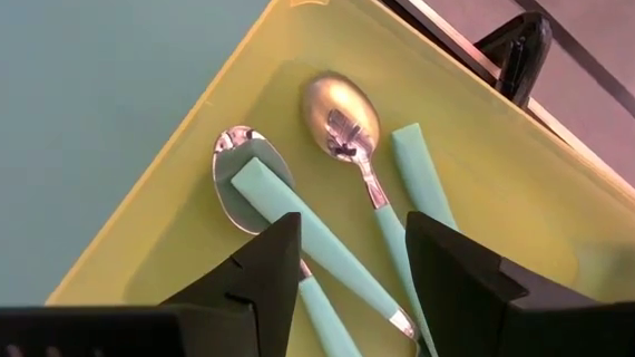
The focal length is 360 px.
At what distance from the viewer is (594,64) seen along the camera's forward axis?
52.92 inches

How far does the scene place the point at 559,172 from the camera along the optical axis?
0.593ft

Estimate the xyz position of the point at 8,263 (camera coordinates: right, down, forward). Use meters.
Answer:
(-0.142, 0.039, 0.169)

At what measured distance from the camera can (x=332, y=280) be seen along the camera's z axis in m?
0.196

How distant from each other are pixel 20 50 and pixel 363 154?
178mm

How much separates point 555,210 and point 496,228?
1.40 inches

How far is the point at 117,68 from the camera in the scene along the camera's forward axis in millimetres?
188

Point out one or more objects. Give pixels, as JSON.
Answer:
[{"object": "yellow-green tray", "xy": [173, 183]}]

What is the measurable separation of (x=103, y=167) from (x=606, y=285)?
297 mm

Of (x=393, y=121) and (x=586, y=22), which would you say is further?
(x=586, y=22)

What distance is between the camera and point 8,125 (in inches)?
6.92

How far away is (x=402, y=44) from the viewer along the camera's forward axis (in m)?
0.160

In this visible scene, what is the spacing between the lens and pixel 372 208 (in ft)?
0.668

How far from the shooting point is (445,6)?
1.220m

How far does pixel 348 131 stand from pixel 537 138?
0.298ft

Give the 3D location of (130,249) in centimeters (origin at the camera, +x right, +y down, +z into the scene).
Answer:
(-8.7, 3.3, 17.1)

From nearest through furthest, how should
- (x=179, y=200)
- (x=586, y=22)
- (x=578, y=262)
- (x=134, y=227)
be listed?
1. (x=134, y=227)
2. (x=179, y=200)
3. (x=578, y=262)
4. (x=586, y=22)
